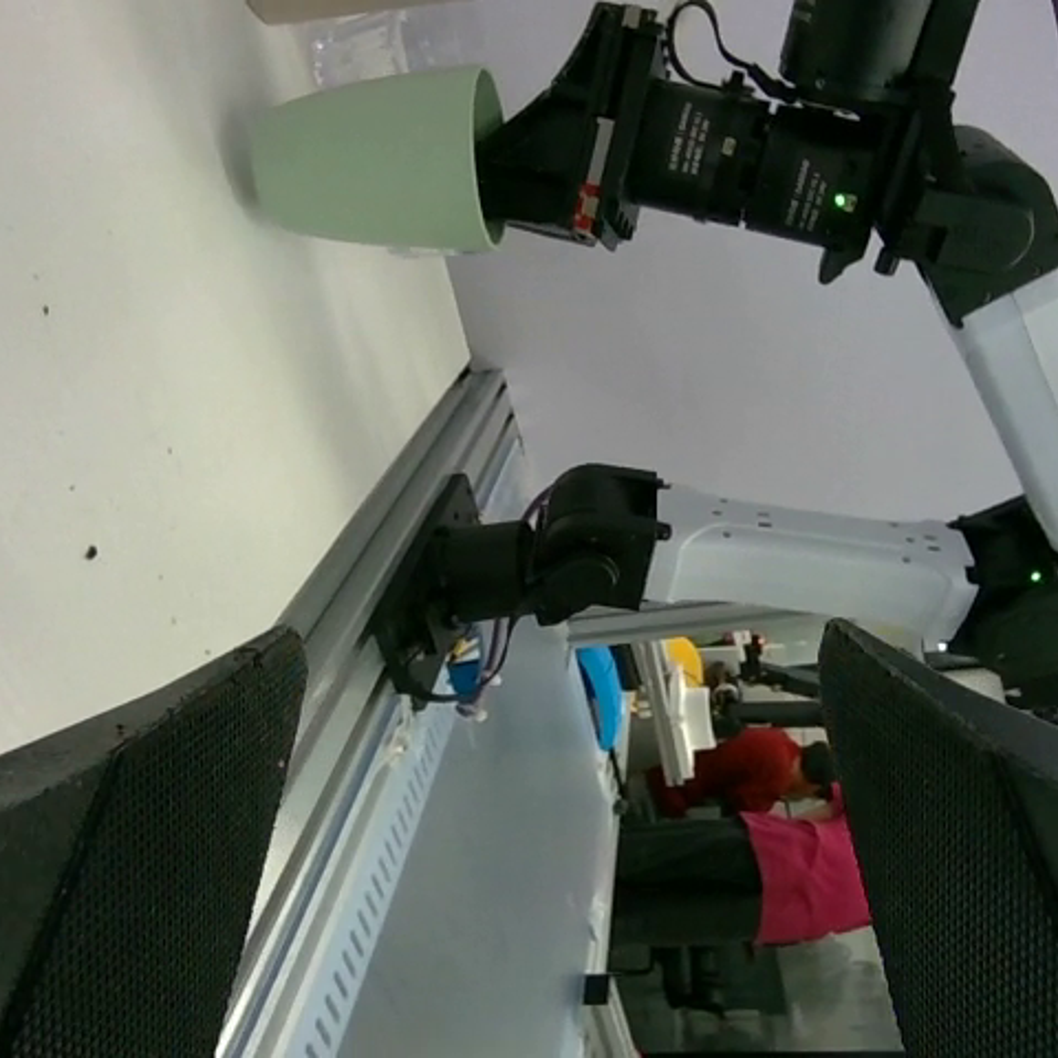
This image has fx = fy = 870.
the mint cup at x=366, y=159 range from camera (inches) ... 14.9
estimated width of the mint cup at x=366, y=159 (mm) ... 70
